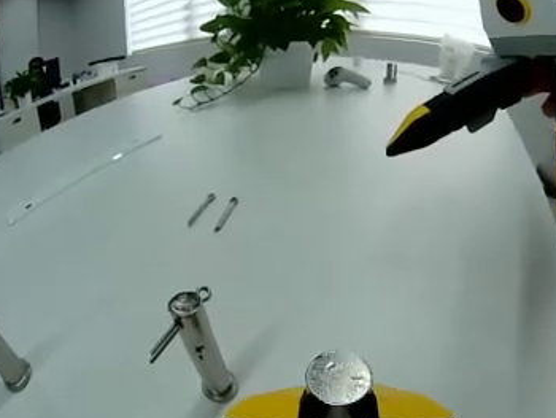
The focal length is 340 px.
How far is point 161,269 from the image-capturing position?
9.29 inches

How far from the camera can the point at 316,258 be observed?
0.769ft

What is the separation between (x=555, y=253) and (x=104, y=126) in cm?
82.9

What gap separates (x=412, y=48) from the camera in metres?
1.967

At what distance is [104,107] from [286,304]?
1013 mm

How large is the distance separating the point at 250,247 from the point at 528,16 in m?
0.261

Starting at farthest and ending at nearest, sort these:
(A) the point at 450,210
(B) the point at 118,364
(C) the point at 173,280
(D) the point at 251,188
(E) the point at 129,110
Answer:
(E) the point at 129,110 > (D) the point at 251,188 > (A) the point at 450,210 > (C) the point at 173,280 > (B) the point at 118,364

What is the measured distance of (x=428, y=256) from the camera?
22.6 cm

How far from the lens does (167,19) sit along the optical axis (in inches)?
122.07

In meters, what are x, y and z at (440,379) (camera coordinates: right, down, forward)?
(0.080, 0.086, 0.139)

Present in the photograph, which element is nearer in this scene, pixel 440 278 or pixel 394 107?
pixel 440 278

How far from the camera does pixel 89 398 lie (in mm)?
142

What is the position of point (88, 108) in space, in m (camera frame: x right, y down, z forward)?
(-2.092, -1.114, 3.135)

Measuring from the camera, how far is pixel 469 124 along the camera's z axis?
0.733 feet

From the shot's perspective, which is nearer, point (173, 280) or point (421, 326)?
point (421, 326)

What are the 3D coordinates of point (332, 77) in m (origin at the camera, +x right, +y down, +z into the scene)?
(0.137, -0.359, 0.854)

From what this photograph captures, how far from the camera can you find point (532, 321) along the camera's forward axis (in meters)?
0.158

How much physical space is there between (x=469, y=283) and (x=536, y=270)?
0.066m

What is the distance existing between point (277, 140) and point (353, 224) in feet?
0.758

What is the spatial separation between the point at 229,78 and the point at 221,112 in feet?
0.718

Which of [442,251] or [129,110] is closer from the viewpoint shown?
[442,251]

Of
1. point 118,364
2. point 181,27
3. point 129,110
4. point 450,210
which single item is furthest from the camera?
point 181,27

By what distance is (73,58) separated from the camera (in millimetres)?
4214
